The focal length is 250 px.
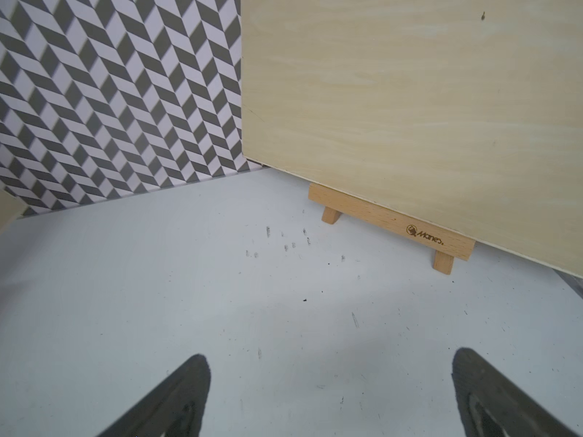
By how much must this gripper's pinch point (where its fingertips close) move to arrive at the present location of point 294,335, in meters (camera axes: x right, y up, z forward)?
(-0.007, -0.052, 0.141)

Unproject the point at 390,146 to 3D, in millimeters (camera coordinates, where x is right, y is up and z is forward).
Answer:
(105, 69, 251)

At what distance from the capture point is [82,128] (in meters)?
0.433

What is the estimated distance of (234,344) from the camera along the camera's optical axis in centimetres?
23.5

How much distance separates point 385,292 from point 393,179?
113mm

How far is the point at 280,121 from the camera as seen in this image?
33.3 cm

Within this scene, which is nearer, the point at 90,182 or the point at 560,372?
the point at 560,372

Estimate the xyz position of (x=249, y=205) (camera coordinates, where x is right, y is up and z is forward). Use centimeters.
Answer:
(-6.3, 1.7, 38.2)

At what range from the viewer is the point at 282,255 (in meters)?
0.304

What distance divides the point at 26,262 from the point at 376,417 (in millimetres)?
470

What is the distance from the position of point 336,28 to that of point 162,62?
29.2 centimetres

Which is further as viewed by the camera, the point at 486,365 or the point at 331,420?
the point at 331,420

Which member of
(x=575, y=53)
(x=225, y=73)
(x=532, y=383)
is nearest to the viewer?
(x=575, y=53)

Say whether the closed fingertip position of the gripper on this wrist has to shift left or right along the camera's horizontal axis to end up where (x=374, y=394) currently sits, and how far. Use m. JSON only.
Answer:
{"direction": "right", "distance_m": 0.057}

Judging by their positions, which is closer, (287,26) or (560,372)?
(560,372)

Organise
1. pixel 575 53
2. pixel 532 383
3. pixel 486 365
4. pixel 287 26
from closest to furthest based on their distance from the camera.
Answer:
1. pixel 486 365
2. pixel 575 53
3. pixel 532 383
4. pixel 287 26

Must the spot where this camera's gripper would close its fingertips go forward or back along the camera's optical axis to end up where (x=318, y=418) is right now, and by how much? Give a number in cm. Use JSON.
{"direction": "forward", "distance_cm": 9.4}

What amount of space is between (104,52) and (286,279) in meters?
0.408

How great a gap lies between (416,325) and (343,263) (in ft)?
0.312

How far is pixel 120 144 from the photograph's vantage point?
0.456 metres

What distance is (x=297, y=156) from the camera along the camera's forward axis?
1.082 ft

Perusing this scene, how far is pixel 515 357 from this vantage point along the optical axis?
0.642 feet

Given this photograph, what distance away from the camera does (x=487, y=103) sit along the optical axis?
192 mm

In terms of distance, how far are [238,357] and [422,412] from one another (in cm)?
15.8

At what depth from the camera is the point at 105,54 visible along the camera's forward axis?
15.09 inches

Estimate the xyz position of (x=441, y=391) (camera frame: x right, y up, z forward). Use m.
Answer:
(0.121, -0.130, 0.186)

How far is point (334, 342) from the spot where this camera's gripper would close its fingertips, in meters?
0.145
